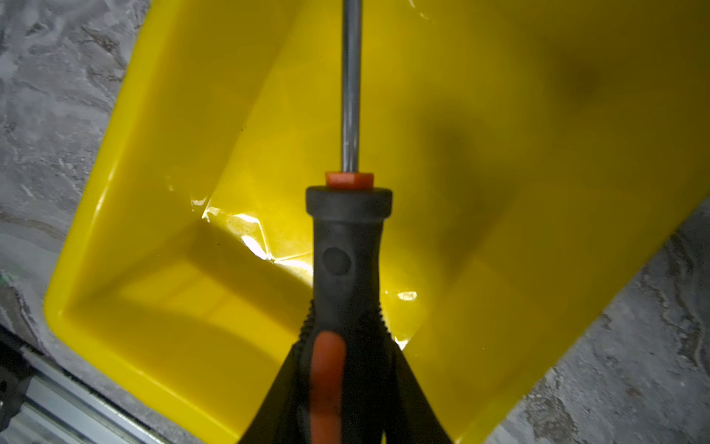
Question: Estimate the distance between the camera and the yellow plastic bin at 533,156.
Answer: The camera sees the yellow plastic bin at 533,156 at a depth of 14.0cm.

